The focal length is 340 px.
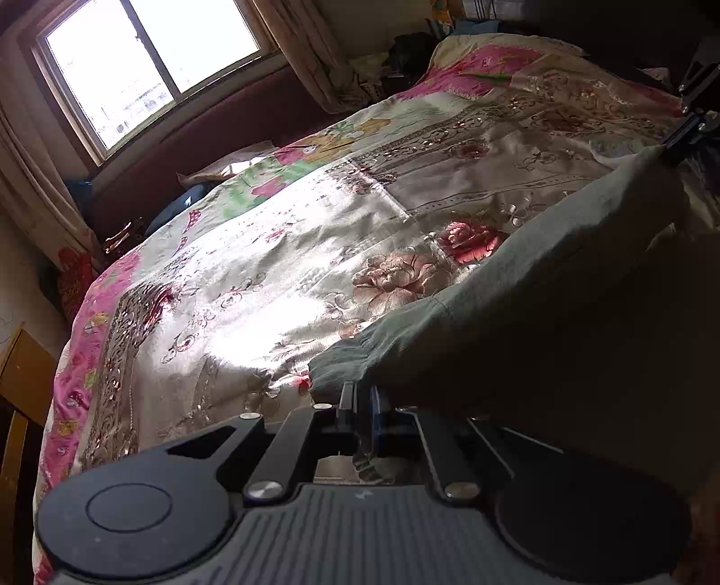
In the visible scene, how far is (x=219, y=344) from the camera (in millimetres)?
425

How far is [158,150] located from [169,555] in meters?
2.196

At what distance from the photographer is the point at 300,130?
1814 mm

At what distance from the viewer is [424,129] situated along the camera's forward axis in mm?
727

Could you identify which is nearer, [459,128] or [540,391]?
[540,391]

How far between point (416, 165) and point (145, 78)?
2150 mm

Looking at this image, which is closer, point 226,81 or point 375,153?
point 375,153

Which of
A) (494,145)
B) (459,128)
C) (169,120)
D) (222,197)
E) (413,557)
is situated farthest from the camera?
(169,120)

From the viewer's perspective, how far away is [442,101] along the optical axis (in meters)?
0.815

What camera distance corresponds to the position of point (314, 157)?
86.1 cm

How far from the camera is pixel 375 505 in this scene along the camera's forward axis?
0.056 meters

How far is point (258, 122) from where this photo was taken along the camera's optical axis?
1.722 m

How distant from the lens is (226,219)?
2.595ft

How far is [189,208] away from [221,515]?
45.22 inches

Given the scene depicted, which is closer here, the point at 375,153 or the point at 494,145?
the point at 494,145

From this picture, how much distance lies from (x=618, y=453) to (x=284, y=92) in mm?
2191

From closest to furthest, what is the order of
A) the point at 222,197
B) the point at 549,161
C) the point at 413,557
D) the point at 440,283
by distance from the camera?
the point at 413,557
the point at 440,283
the point at 549,161
the point at 222,197

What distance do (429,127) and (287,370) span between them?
680 mm

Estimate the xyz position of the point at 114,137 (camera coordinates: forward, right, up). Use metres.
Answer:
(1.571, -1.682, 1.184)

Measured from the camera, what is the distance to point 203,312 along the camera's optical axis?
0.501 meters

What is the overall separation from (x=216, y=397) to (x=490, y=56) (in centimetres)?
115.0

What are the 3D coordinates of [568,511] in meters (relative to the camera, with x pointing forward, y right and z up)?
(0.047, 0.039, -0.038)

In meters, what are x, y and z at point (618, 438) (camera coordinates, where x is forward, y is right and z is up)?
(0.193, 0.201, -0.099)
